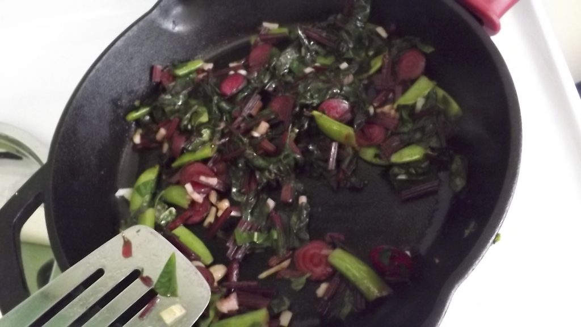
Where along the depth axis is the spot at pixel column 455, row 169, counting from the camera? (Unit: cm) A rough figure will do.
The spot at pixel column 455, row 169 sits about 52 cm away.
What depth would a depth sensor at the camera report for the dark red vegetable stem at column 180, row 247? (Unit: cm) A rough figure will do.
About 53 cm from the camera.
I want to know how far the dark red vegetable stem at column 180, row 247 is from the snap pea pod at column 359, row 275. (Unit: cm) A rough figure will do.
About 13 cm apart.
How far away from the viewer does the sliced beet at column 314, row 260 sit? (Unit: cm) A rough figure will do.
Looks like 51 cm.
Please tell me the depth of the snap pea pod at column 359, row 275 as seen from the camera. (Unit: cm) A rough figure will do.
Approximately 49 cm.
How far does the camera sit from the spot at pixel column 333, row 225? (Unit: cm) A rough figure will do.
52 cm.
